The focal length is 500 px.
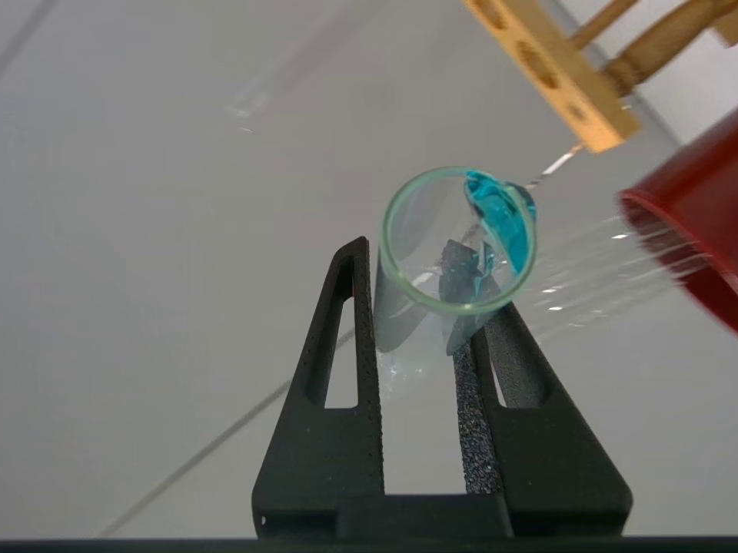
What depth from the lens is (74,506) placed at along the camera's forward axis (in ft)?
1.737

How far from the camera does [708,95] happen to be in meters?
0.289

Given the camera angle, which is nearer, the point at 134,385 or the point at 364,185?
the point at 364,185

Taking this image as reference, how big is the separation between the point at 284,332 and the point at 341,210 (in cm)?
12.4

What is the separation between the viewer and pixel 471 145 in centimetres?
39.6

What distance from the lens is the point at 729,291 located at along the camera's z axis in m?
0.219

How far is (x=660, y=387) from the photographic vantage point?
40.4 cm

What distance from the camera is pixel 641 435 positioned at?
1.353 feet

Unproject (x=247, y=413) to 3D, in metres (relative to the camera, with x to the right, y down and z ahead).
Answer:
(-0.116, 0.131, 0.473)

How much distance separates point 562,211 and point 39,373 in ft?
1.728

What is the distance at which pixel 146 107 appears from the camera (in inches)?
17.15

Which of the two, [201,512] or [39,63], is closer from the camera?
[39,63]

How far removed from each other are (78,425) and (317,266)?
0.313m

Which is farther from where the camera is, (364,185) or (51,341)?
(51,341)

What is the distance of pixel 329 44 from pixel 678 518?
492mm

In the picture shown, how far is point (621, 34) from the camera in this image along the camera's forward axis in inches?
12.94

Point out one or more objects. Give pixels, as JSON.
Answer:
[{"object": "tube", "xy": [496, 223]}]

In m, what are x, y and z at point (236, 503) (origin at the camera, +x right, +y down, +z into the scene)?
(-0.133, 0.227, 0.494)
